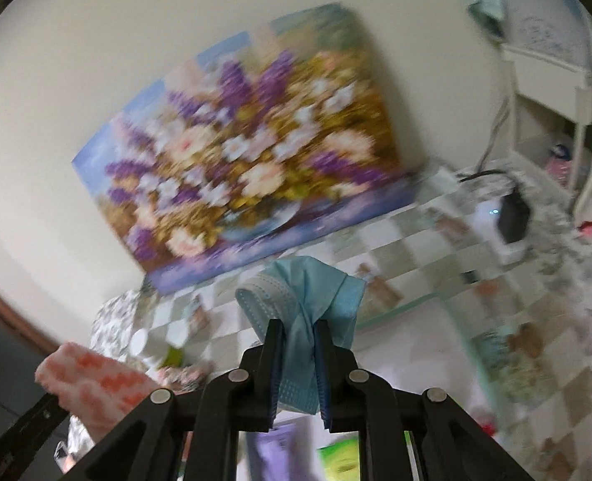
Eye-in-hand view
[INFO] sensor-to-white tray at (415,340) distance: 28.0 centimeters.
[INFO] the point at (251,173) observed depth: 41.9 centimeters.
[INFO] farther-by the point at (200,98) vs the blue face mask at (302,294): 22.9 centimeters.
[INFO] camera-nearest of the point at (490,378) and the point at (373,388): The point at (373,388).
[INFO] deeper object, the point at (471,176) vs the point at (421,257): The point at (471,176).
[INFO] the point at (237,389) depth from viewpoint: 6.7 centimeters.
